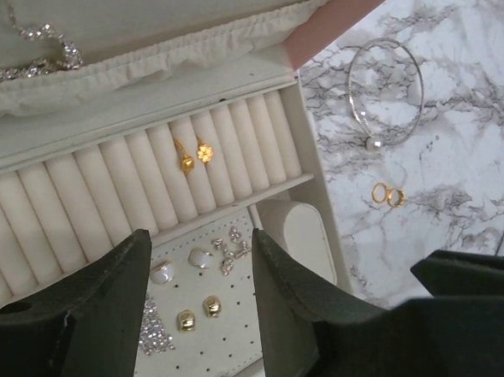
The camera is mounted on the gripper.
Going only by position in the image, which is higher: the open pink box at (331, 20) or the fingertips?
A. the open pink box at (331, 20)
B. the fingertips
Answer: A
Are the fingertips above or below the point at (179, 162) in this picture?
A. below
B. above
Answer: A
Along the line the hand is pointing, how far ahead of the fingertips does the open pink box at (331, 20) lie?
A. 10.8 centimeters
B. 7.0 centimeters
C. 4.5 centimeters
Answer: A
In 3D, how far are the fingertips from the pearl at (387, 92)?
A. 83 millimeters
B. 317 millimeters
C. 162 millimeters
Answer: B
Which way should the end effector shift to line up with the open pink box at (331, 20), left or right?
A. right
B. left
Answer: A
